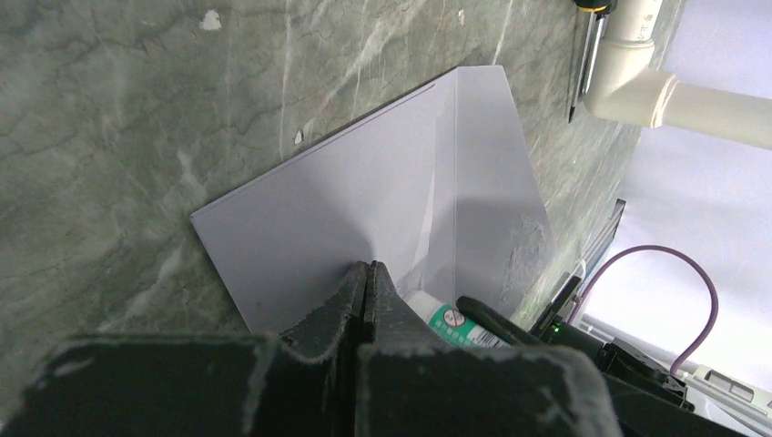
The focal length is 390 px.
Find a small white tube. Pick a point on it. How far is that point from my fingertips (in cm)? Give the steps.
Where the fingertips would meet: pixel (368, 267), depth ≈ 14.9 cm
Small white tube: pixel (725, 114), depth ≈ 21.9 cm
Forward = object depth - fingertip depth = 21.9 - 14.9 = 7.0 cm
Right of the fingertips ≈ 19.8 cm
Down from the fingertips ≈ -7.8 cm
Straight-line distance = sqrt(forward^2 + right^2 + down^2) = sqrt(7.0^2 + 19.8^2 + (-7.8)^2) = 22.4 cm
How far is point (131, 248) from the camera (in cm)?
8.6
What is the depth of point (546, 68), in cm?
21.3
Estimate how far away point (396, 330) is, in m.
0.082
